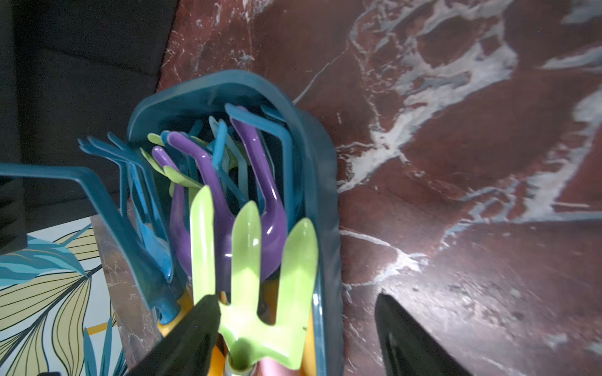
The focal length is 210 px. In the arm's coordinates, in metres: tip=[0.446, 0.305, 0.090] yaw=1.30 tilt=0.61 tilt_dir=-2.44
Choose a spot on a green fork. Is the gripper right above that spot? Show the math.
Green fork: at (256, 340)
Where the gripper would land: (300, 300)
Error right in the image ≈ -0.025 m
Error up in the image ≈ -0.028 m
Image right, in the arm's axes = (cos(yaw), sin(yaw)) = (cos(1.30), sin(1.30)) = (0.267, 0.964)
Image up, in the arm's axes = (-sin(yaw), cos(yaw)) = (-0.964, 0.267)
Move = error right × image right + error up × image up = -0.025 × (0.267, 0.964) + (-0.028) × (-0.964, 0.267) = (0.020, -0.032) m
Goal = tip + move = (0.446, 0.305) + (0.020, -0.032) = (0.466, 0.273) m
Distance to move = √(0.020² + (-0.032)²) = 0.038 m
Lined up (within 0.02 m)? 0.038 ≥ 0.02, so no
